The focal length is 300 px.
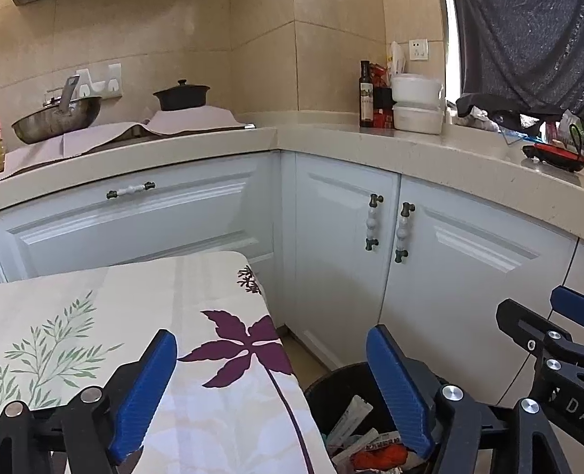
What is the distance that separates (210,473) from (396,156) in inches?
19.98

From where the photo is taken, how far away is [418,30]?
0.851 metres

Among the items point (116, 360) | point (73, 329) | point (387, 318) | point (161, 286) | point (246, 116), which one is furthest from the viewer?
point (246, 116)

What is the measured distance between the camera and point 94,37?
785mm

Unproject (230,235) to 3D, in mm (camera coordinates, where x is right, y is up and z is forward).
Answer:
(-169, 4, 819)

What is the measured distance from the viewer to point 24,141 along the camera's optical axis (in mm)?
582

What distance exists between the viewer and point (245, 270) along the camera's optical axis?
16.69 inches

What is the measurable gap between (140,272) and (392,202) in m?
0.458

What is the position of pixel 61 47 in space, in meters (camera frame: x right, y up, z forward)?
(-0.858, 0.762, 0.717)

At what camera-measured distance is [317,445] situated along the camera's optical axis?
18.0 cm

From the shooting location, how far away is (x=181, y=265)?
1.438ft

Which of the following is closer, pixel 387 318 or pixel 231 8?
pixel 387 318

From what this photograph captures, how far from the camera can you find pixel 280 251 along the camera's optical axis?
3.077ft

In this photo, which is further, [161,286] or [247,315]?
[161,286]

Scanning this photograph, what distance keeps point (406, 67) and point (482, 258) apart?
88.3 centimetres

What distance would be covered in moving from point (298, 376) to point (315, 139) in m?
0.738

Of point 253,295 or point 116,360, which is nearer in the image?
point 116,360

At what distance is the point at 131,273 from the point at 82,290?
8.4cm

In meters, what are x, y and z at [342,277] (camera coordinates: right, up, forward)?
(0.125, -0.099, 0.733)

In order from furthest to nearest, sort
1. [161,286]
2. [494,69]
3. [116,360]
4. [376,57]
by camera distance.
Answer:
[376,57] > [494,69] > [161,286] > [116,360]

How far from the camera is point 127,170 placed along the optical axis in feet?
1.923

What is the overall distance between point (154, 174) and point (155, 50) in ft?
2.391

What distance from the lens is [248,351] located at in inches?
10.76
